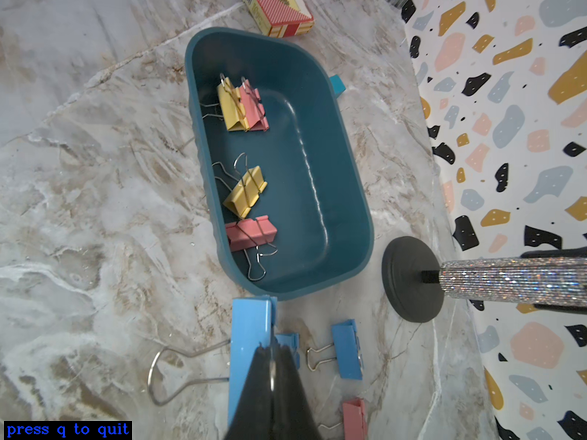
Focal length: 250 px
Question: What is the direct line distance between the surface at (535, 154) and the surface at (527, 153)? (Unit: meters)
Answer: 0.011

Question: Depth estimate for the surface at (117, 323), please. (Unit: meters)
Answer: 0.189

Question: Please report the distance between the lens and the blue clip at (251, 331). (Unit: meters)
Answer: 0.109

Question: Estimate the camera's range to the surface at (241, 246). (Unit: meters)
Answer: 0.248

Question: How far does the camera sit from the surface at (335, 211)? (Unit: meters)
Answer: 0.303

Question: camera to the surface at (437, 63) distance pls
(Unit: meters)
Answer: 0.538

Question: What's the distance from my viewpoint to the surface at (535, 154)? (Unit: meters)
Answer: 0.408

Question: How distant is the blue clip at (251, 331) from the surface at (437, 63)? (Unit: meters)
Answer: 0.637

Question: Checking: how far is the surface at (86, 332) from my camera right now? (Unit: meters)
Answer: 0.178

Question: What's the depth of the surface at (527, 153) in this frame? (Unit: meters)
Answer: 0.417

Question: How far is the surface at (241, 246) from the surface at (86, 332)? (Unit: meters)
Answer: 0.138

